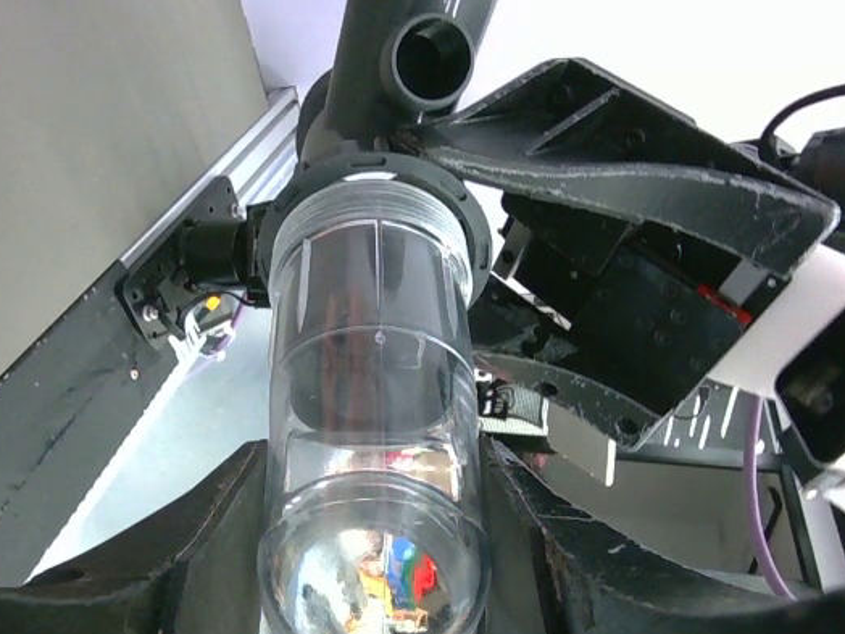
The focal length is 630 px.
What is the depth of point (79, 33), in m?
0.445
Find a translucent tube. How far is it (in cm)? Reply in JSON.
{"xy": [371, 550], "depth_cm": 10.9}
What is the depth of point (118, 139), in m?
0.490
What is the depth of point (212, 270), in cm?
54.5
